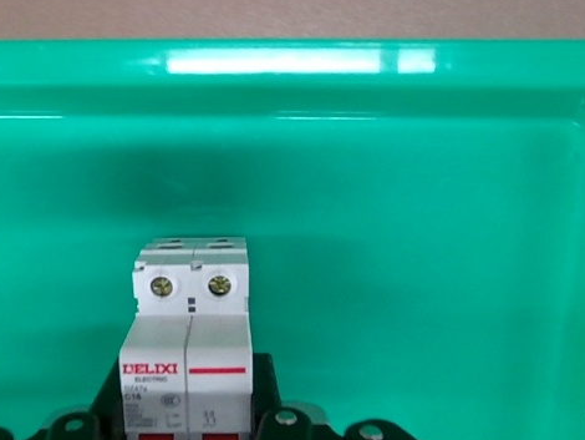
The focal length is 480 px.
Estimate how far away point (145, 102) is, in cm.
17.7
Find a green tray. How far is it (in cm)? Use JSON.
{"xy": [418, 191], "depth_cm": 18.6}
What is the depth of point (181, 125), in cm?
18.6
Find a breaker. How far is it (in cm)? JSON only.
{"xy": [187, 349], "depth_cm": 13.4}
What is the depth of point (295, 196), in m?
0.189
